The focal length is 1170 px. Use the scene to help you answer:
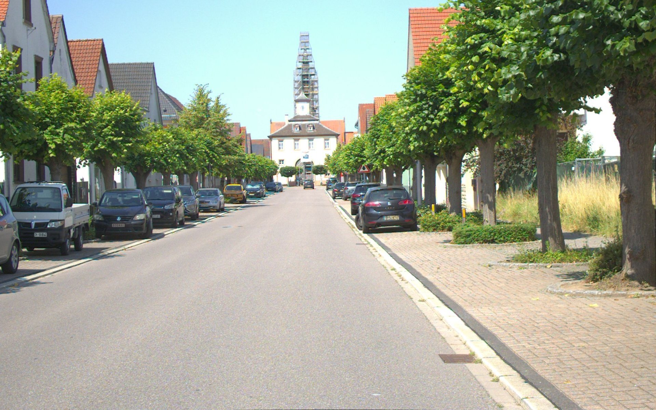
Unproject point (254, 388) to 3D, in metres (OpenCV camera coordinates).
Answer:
(-0.54, 1.41, 8.83)

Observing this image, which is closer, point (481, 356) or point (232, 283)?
point (481, 356)

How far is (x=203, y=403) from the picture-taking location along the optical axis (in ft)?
27.0

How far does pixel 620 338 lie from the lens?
1081 cm

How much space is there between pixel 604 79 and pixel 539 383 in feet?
22.6

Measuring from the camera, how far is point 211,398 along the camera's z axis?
27.7 feet

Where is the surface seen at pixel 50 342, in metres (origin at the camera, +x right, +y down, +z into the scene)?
(-2.77, 1.41, 11.77)

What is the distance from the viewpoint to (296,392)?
28.2 ft

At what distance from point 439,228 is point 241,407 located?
1018 inches

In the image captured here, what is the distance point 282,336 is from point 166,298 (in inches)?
180

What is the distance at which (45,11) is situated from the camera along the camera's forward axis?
46126 mm

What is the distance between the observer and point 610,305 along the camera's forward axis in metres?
13.3

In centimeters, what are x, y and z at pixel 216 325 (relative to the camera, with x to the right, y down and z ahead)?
(-118, 135, 1268)

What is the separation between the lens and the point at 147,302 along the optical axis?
1562cm

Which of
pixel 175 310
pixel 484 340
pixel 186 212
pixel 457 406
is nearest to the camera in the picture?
pixel 457 406

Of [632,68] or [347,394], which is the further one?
[632,68]

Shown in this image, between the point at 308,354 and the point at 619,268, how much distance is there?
6.35 meters

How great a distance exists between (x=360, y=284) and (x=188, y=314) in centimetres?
453

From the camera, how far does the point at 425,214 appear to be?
4026cm

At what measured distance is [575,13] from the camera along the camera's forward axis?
1378cm

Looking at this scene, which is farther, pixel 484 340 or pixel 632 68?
pixel 632 68

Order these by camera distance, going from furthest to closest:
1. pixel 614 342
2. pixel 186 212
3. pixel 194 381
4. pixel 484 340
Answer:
pixel 186 212
pixel 484 340
pixel 614 342
pixel 194 381

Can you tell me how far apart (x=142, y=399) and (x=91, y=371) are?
143 cm
